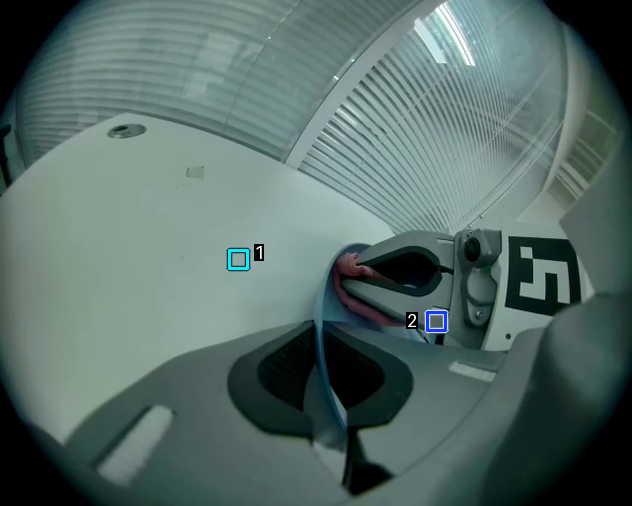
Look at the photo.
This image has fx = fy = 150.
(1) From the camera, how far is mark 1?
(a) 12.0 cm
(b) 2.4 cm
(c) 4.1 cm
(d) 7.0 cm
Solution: a
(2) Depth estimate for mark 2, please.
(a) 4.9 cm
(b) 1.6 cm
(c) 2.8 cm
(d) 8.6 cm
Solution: d
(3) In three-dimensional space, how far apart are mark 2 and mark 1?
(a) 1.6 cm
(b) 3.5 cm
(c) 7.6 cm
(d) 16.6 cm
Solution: d
